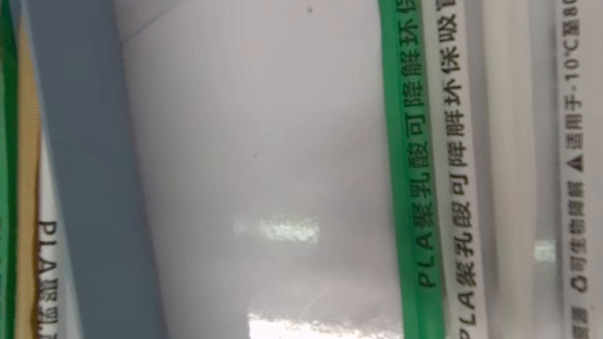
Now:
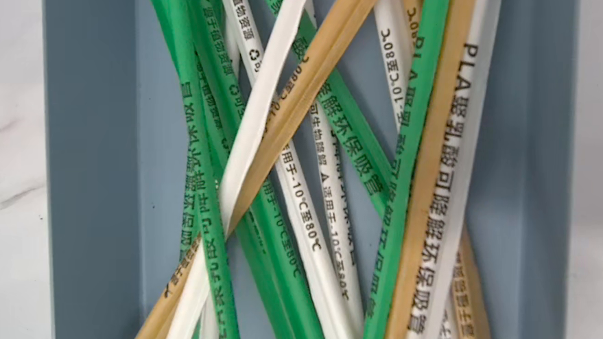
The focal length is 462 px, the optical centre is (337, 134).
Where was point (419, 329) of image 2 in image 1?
out of view
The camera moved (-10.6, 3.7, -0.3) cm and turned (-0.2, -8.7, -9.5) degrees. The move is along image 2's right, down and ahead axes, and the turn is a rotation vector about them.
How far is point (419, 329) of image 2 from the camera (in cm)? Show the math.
In image 1: out of view, so can't triangulate
Depth ≈ 15.2 cm
